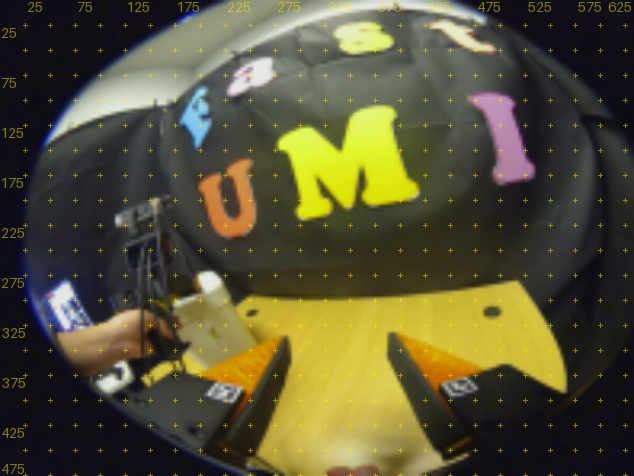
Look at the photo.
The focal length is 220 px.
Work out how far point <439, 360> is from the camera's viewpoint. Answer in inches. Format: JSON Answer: {"value_in": 3}
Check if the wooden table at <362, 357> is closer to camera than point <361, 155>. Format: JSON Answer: {"value": true}
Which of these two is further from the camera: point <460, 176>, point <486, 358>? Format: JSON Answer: {"value": "point <460, 176>"}
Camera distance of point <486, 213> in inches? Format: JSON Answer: {"value_in": 16}
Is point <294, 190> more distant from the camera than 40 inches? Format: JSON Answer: {"value": false}
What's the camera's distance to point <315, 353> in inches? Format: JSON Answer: {"value_in": 19}
